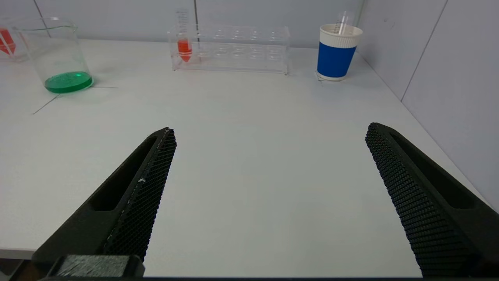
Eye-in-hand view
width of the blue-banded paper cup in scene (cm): 6.4
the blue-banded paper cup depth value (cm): 45.3
